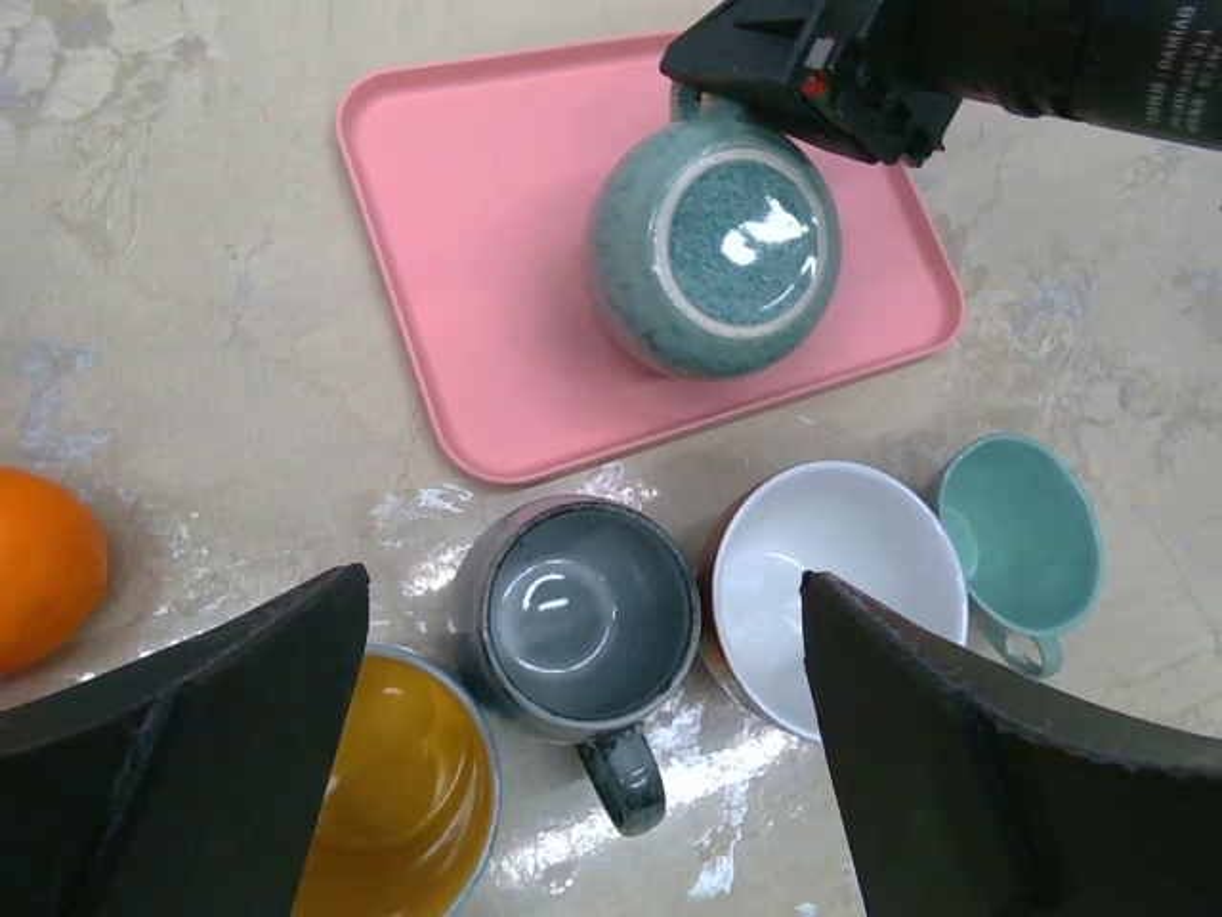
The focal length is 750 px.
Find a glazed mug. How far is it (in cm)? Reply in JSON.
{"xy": [575, 625], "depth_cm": 33.3}
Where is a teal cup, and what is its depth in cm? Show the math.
Position in the image: (1016, 511)
Edge pixels: (987, 436), (1062, 632)
Span in pixels = √((1062 - 987)² + (632 - 436)²) = 210 px
Actual span ≈ 9.6 cm
Depth = focal length · actual span / span in pixels = 750 · 9.6 / 210 = 34.3 cm
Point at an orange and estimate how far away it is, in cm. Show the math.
Position in the image: (52, 539)
Edge pixels: (54, 482), (54, 650)
Span in pixels = 650 - 482 = 168 px
Actual span ≈ 6.0 cm
Depth = focal length · actual span / span in pixels = 750 · 6.0 / 168 = 26.8 cm
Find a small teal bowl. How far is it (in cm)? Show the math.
Position in the image: (715, 224)
Edge pixels: (639, 360), (786, 139)
Span in pixels = √((786 - 639)² + (360 - 139)²) = 265 px
Actual span ≈ 9.9 cm
Depth = focal length · actual span / span in pixels = 750 · 9.9 / 265 = 28.0 cm
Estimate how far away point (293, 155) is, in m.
0.361
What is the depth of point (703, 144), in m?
0.271
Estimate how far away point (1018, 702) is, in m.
0.083
